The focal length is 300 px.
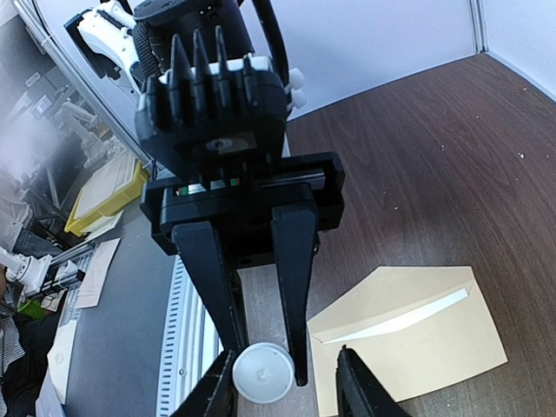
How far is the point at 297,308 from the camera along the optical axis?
0.117 meters

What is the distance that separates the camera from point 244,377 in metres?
0.075

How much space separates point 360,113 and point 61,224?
136.04 inches

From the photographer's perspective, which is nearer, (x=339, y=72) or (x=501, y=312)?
(x=501, y=312)

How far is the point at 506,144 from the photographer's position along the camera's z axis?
0.389m

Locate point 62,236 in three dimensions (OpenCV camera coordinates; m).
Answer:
(-2.410, 0.331, 2.600)

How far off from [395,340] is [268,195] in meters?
0.270

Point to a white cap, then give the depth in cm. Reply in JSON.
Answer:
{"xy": [261, 373], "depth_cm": 7.6}

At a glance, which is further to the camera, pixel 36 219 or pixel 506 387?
pixel 36 219

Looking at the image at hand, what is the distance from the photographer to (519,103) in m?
0.422

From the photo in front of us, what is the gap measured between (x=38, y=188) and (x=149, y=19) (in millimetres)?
3923

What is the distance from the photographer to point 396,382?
10.55 inches

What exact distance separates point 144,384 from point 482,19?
1.091 metres

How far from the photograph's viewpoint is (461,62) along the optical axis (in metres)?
0.579

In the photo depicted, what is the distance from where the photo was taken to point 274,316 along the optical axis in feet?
1.287

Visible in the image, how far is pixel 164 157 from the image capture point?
0.080 meters

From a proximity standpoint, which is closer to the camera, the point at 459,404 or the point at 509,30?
the point at 459,404

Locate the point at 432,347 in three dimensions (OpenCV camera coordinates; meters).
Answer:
(0.168, 0.157, 0.275)
